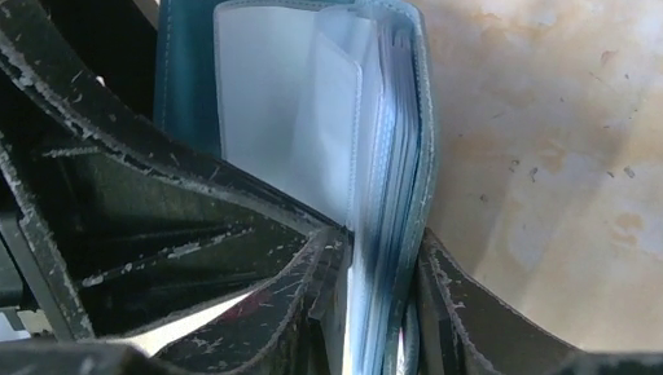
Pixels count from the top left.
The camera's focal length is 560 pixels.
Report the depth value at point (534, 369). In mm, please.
62 mm
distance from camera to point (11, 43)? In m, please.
0.118 m
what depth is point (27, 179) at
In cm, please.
13.7 cm
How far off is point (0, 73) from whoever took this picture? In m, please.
0.125 m
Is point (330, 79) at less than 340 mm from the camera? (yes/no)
yes
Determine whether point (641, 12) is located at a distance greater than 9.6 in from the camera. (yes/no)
no
